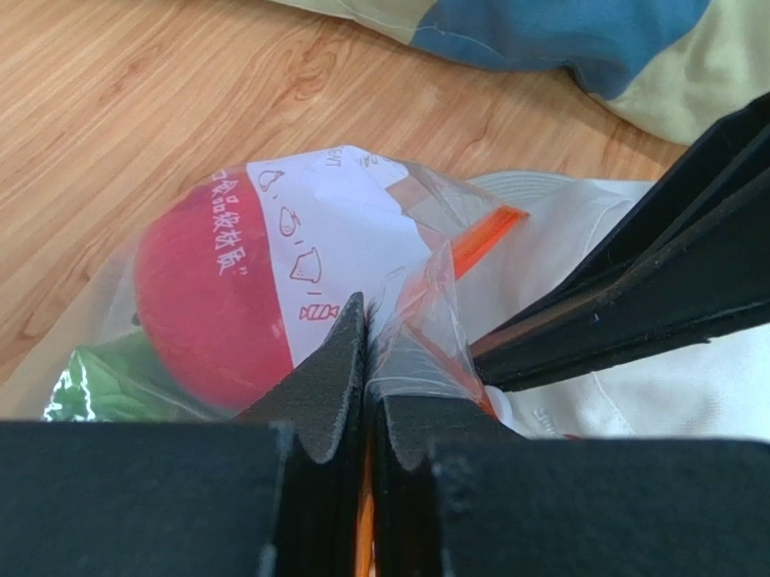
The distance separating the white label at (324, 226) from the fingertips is 3 cm.
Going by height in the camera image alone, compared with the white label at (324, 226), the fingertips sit lower.
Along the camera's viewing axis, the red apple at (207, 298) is 17 cm out.
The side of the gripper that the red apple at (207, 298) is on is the left.
